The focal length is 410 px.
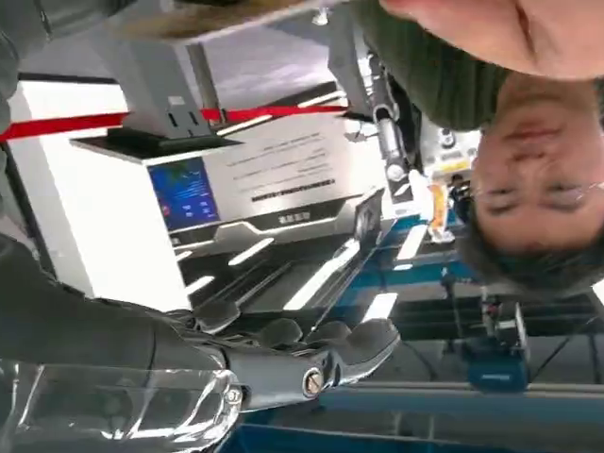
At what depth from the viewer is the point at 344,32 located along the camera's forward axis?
2.625m

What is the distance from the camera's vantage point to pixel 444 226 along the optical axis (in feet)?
6.458

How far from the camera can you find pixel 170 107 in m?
1.237

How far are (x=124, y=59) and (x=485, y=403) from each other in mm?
2333

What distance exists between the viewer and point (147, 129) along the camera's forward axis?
1236 mm

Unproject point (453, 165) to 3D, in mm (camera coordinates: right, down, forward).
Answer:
(655, -264, 1805)

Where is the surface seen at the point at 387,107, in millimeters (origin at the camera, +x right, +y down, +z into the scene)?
(396, -558, 1930)

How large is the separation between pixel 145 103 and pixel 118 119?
199mm

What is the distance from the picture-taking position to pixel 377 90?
1.932m

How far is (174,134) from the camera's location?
1224 millimetres

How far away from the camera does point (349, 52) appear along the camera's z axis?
2660 mm

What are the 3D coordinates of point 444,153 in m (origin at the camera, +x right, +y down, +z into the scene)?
(0.614, -0.315, 1.791)

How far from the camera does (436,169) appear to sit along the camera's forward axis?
184.0 cm

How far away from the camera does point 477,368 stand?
202.0 centimetres
